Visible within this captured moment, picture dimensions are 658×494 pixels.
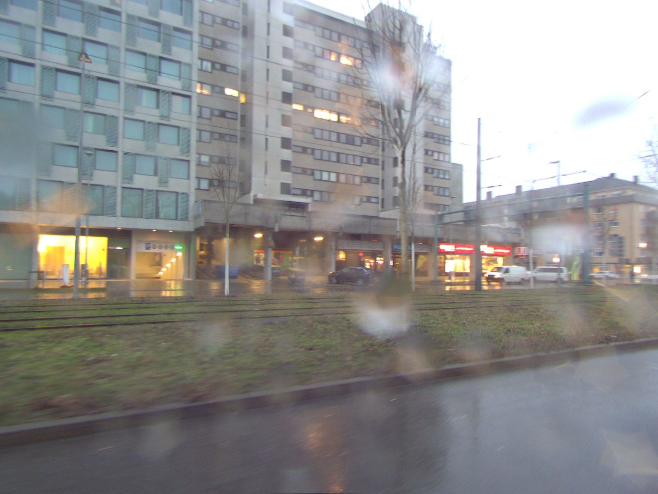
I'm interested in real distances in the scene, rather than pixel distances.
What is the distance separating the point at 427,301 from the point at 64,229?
104 feet

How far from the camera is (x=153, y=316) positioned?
869 cm

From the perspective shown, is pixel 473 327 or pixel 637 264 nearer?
pixel 473 327

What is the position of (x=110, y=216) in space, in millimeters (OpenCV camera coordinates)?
(-17780, -2368, 32497)

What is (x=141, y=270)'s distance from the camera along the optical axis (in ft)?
170

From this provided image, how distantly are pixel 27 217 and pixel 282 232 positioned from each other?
2403 centimetres

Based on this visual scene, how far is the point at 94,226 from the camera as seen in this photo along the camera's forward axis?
111ft

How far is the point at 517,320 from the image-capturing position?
31.2ft

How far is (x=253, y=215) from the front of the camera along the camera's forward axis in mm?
35627

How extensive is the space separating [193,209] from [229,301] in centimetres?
2525

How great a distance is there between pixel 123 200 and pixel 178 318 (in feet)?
103

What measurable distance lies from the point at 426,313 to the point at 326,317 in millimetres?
2985

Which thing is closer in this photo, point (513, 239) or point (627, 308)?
point (627, 308)

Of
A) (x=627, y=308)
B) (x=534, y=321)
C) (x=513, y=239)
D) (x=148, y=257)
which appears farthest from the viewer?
(x=513, y=239)

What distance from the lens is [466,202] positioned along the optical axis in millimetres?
39744

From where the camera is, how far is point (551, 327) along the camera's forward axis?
8441mm

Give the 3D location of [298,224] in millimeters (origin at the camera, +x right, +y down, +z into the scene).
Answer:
(-3019, -2054, 39608)

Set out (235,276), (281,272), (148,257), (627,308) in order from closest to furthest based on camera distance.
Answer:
(627,308) → (235,276) → (281,272) → (148,257)

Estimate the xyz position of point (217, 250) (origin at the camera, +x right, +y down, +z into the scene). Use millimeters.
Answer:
(-15750, 460, 56569)

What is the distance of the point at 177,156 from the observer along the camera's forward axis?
35555 millimetres

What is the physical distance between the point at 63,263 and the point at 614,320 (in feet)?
98.5

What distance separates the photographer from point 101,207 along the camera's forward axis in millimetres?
32553

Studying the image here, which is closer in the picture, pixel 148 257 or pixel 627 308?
pixel 627 308
